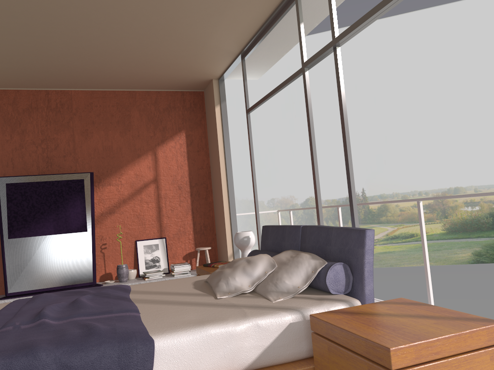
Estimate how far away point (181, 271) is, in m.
6.280
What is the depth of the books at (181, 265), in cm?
630.3
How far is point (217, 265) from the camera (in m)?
4.489
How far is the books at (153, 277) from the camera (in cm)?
617.8
